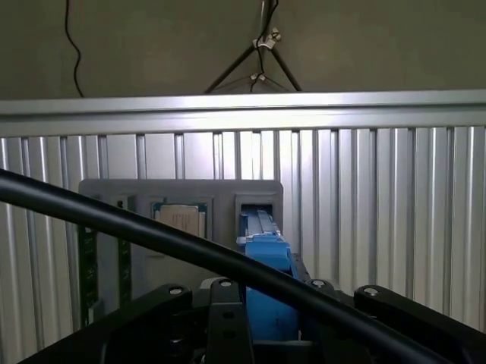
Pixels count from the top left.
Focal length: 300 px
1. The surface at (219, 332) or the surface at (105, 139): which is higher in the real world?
The surface at (219, 332).
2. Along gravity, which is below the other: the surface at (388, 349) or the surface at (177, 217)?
The surface at (177, 217).
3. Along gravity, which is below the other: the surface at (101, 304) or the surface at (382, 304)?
The surface at (101, 304).
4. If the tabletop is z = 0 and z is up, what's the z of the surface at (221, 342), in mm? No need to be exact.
237 mm.
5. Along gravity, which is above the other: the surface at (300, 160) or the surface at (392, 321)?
The surface at (392, 321).
